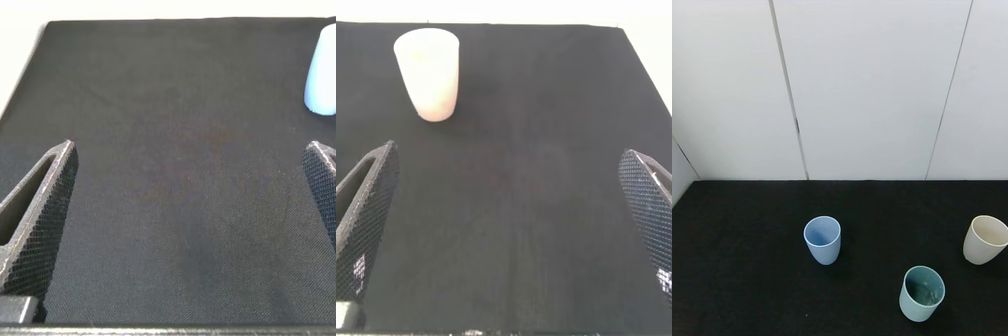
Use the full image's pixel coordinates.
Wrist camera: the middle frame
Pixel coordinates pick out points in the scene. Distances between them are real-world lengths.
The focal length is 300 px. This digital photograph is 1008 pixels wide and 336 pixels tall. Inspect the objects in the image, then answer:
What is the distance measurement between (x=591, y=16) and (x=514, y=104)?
1.027 feet

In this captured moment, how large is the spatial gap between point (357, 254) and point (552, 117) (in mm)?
396

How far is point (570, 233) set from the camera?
1.098 feet

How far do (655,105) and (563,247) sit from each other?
295mm

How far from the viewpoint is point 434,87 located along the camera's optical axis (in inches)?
14.80

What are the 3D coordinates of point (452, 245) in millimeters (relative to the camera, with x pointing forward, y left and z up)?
(318, 55, -82)

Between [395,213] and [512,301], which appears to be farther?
[395,213]

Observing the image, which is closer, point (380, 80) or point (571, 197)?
point (571, 197)

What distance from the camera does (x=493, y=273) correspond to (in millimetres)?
301

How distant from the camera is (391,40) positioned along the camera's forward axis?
563 millimetres

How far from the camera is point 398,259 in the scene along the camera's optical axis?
0.30 metres

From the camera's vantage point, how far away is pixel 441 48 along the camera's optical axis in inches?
15.80

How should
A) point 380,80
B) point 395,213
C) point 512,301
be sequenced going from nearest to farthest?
point 512,301 < point 395,213 < point 380,80

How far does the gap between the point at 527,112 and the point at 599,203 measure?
0.567 feet

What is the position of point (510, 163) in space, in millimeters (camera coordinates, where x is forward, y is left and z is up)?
(392, -7, 5)

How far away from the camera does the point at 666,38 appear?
605 mm

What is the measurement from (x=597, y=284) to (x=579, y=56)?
0.41 metres

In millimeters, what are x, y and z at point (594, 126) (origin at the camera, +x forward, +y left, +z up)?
(443, -129, 59)

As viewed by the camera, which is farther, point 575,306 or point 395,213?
point 395,213

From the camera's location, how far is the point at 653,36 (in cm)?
61.1

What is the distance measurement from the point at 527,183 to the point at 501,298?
13.9 cm

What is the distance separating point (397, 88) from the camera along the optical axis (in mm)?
474

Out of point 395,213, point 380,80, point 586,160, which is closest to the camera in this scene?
point 395,213
